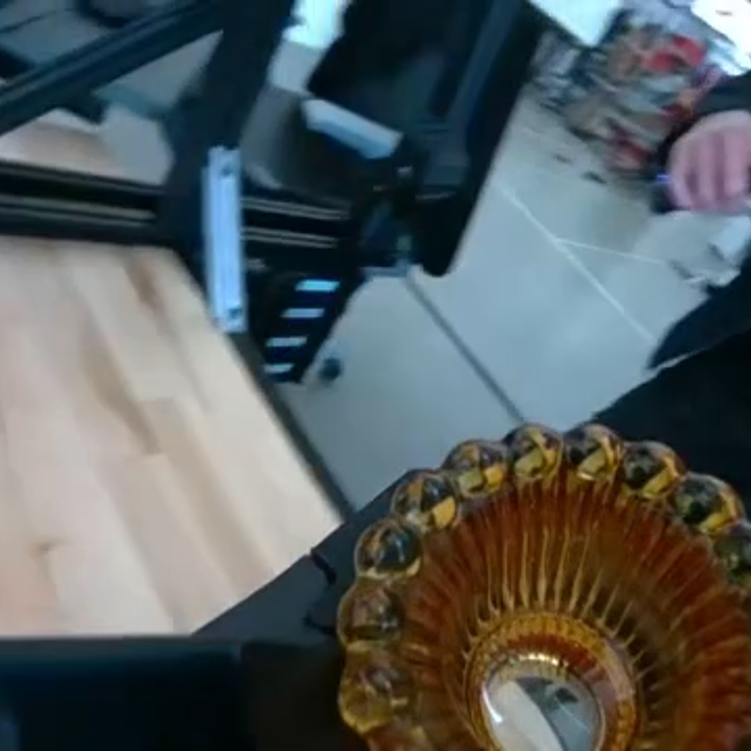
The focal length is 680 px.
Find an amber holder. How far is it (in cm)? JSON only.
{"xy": [566, 562], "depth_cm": 7.9}
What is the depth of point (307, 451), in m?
0.530
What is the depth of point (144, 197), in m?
0.627
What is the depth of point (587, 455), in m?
0.078
